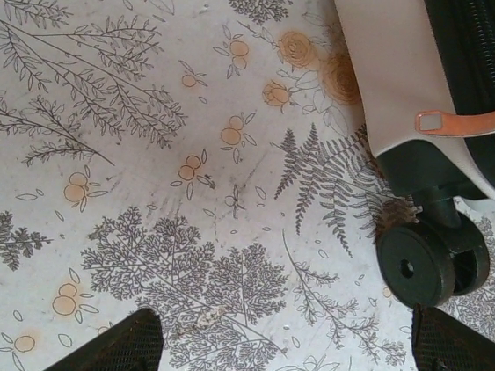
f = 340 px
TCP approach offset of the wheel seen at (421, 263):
10 cm
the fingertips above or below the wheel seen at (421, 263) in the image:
below
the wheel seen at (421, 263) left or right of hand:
right
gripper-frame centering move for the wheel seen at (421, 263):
right 8 cm; down 5 cm
